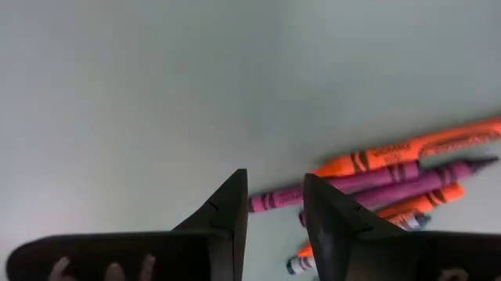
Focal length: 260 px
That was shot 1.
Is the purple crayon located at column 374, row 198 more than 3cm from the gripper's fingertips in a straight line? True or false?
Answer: True.
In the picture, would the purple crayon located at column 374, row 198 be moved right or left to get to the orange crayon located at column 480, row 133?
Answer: Right.
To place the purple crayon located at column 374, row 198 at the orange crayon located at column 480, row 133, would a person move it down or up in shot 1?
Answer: Up.
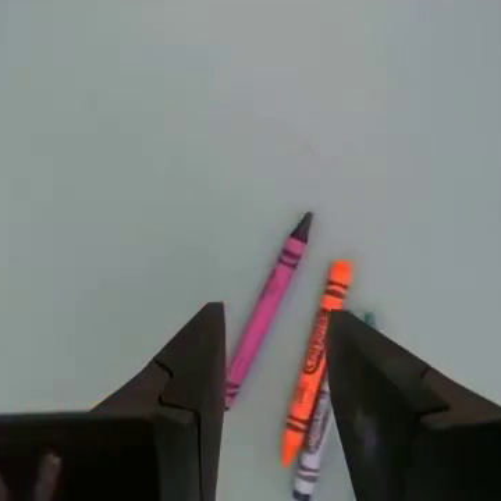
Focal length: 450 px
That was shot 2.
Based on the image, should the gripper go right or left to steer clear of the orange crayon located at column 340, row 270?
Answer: Left.
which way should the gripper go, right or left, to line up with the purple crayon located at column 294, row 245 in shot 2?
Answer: Right.
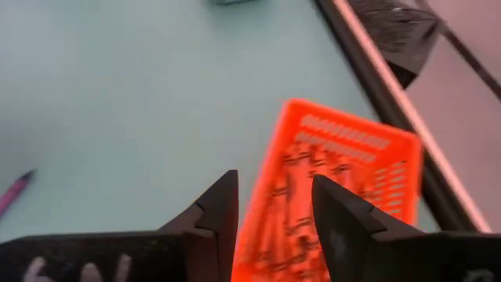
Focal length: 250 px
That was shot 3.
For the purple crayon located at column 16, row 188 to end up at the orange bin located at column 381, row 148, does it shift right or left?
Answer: Right.
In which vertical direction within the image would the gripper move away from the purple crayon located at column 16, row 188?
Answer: Up.
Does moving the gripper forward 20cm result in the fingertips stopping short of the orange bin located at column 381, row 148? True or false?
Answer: False.
